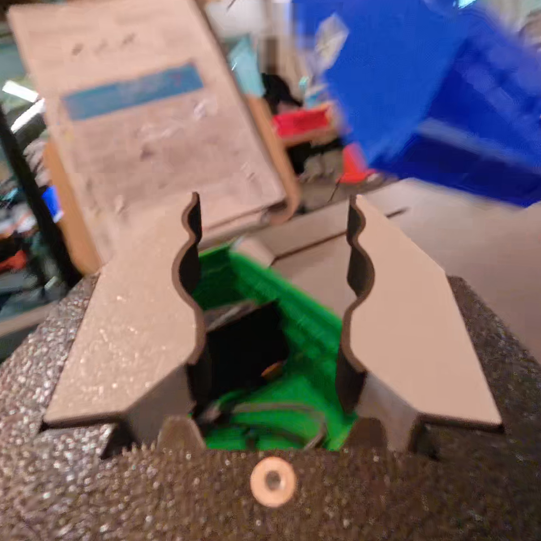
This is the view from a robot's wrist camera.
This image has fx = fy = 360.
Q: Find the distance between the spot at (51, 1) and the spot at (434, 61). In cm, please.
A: The distance is about 573.2 cm.
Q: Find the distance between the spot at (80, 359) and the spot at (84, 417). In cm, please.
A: The distance is about 1.3 cm.
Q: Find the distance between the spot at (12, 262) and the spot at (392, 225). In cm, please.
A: The distance is about 394.3 cm.
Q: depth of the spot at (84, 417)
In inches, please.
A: Approximately 2.6 in.
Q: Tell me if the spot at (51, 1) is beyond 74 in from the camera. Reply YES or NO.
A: YES
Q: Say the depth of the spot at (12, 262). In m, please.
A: Around 3.284 m.
